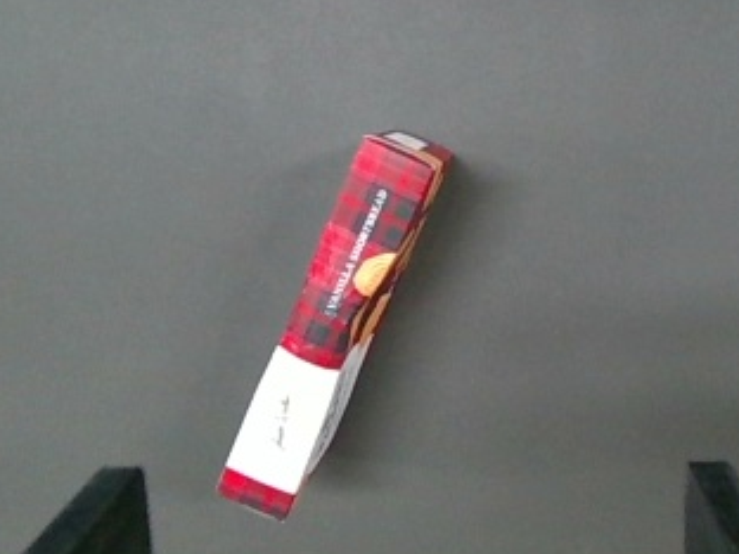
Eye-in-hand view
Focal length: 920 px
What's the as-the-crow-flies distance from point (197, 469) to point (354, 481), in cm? approx 10.0 cm
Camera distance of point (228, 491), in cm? 51.3 cm or so.
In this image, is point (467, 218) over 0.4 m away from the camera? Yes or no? Yes.
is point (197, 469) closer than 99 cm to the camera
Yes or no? Yes.
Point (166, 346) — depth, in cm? About 60.2 cm from the camera.
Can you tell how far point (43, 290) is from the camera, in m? Its depth is about 0.605 m.
